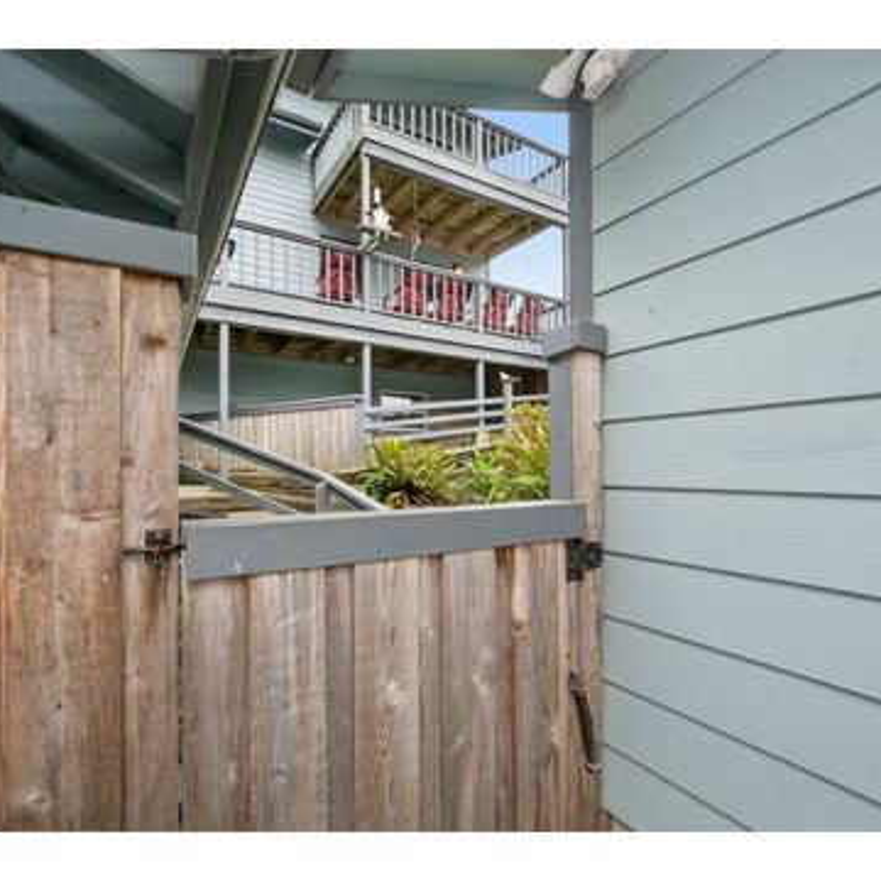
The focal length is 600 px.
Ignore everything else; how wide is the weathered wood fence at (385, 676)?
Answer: roughly 0.91 m
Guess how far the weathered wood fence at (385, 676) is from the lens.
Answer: roughly 1.37 m
